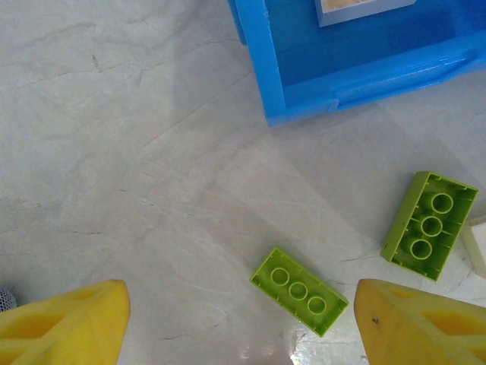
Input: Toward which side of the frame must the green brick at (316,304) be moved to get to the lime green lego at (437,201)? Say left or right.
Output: right
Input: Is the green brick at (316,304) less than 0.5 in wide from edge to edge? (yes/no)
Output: no
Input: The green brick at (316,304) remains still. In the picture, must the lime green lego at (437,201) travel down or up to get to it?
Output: down
